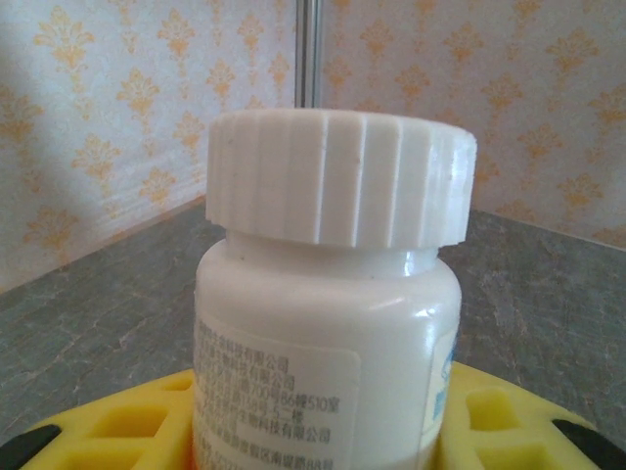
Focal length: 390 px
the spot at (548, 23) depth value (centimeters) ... 51.3
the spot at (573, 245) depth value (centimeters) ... 50.2
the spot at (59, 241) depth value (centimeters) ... 43.6
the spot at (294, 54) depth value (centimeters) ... 69.9
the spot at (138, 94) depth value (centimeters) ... 46.8
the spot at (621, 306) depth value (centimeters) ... 39.7
